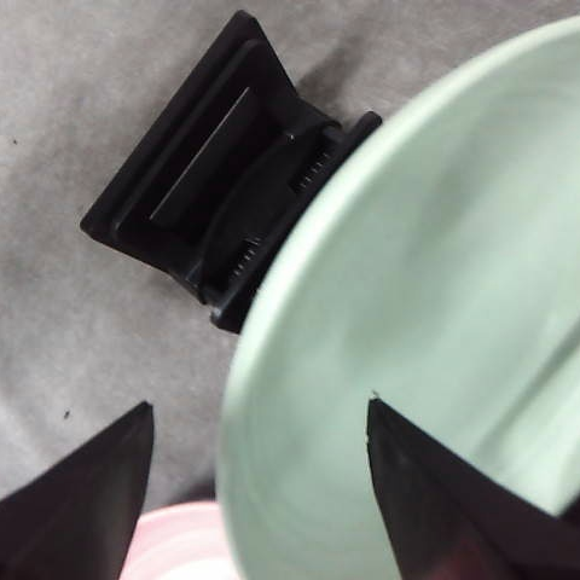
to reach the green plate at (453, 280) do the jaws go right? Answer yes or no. Yes
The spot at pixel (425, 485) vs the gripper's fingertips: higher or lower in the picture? Lower
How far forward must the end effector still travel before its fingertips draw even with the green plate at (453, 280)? About 6.3 centimetres
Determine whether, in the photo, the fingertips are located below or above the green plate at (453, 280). Below
